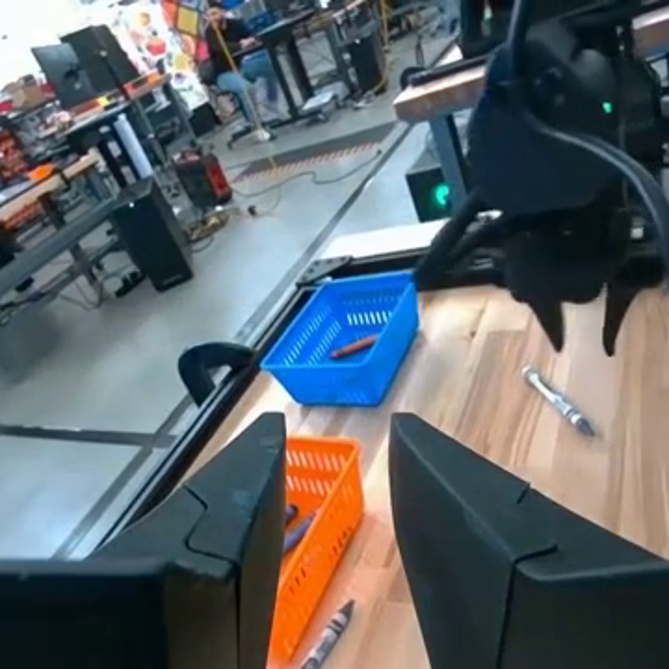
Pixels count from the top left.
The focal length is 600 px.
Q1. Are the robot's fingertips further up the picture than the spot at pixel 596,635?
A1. Yes.

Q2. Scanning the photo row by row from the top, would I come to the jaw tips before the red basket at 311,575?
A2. Yes.

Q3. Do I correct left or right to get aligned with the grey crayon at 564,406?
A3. Right, no doubt.

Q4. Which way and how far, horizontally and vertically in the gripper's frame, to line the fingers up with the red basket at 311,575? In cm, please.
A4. To center the red basket at 311,575 on the tool axis, the gripper moves 0.4cm to the right and 21.1cm down.

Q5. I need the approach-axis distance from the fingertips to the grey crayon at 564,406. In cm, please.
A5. Approximately 30.9cm.

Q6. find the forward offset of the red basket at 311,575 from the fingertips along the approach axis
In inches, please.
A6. 8.1in or so.

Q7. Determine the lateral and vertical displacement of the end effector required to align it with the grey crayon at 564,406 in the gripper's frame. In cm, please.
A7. It's 19.5cm to the right and 14.4cm down in the gripper's frame.

